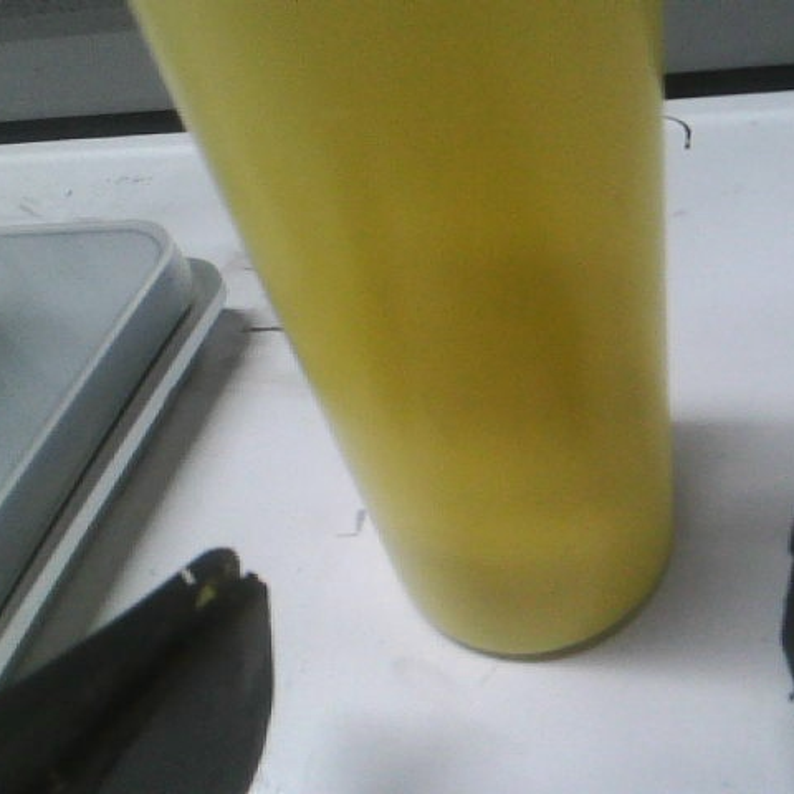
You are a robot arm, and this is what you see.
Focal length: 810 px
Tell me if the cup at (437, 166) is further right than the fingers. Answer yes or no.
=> No.
